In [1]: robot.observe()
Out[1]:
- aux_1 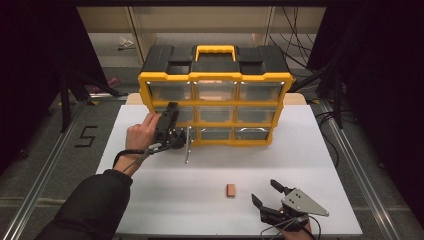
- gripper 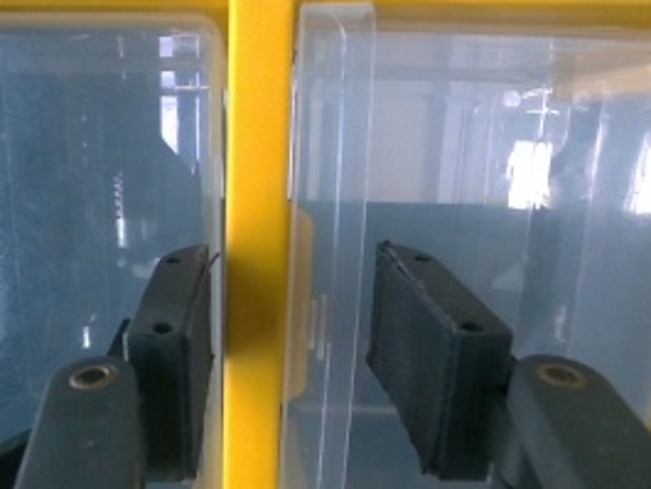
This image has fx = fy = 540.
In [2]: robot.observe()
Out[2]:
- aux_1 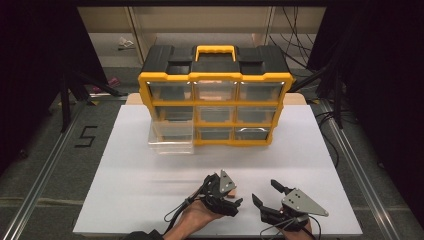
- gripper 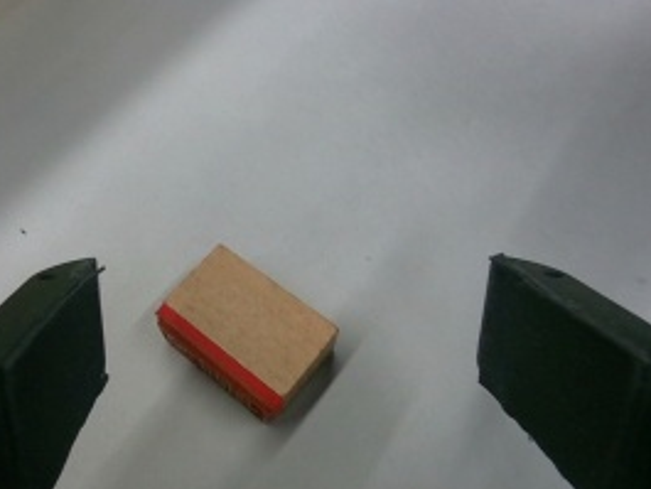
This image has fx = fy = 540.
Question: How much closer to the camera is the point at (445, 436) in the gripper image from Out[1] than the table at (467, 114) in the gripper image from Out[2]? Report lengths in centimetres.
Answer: 9.5

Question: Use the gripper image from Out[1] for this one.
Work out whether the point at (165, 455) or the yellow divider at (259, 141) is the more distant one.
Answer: yellow divider at (259, 141)

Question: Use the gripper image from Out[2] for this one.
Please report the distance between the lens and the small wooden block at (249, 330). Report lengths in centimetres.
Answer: 11.8

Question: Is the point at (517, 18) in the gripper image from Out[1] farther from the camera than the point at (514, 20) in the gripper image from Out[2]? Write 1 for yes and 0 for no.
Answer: 0

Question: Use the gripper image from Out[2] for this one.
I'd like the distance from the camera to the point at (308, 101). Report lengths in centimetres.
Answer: 17.4

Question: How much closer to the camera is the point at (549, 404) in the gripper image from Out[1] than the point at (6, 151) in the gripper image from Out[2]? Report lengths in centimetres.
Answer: 8.6

